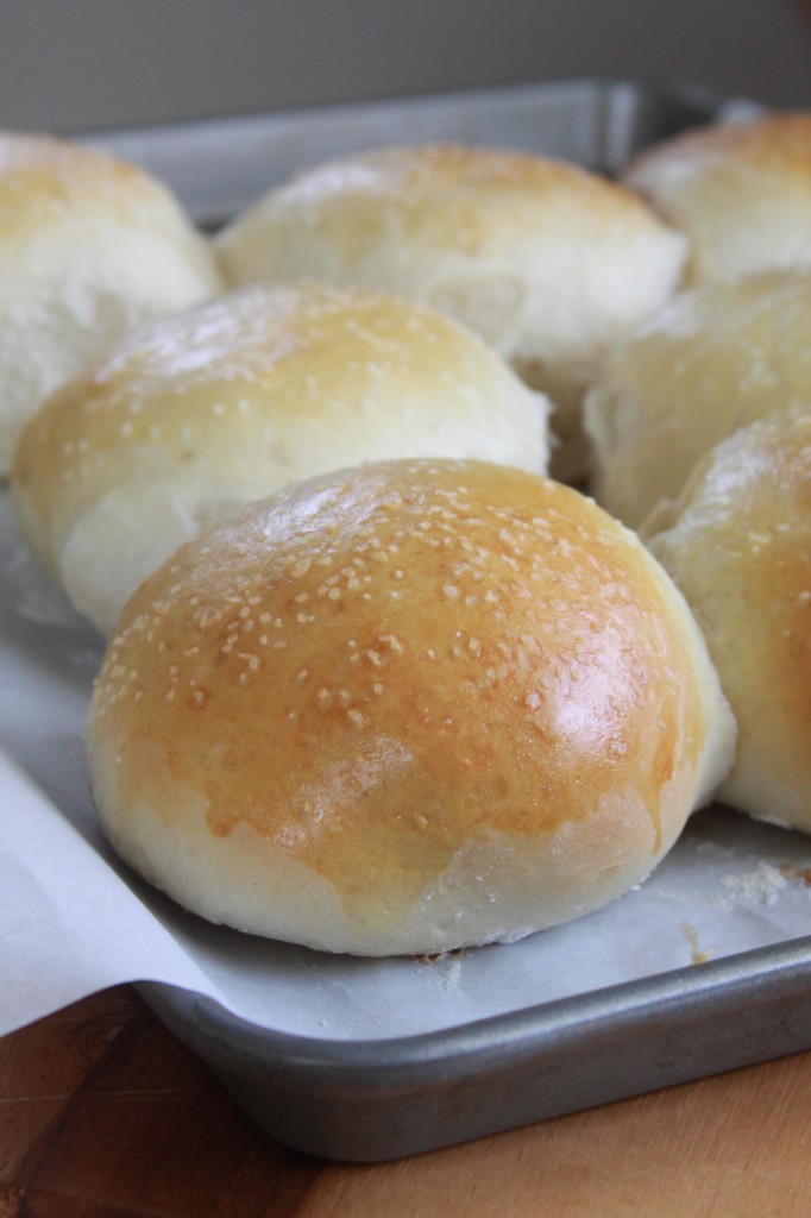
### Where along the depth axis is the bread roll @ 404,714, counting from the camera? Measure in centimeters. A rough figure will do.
Its depth is about 40 centimeters.

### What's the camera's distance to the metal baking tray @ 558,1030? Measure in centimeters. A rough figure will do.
Roughly 36 centimeters from the viewpoint.

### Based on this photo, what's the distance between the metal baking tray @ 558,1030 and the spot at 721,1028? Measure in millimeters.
Around 33 millimeters.

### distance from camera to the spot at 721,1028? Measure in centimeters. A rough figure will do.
I'd estimate 38 centimeters.

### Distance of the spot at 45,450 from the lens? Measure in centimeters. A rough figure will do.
Depth: 53 centimeters.

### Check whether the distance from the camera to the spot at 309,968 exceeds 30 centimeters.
Yes

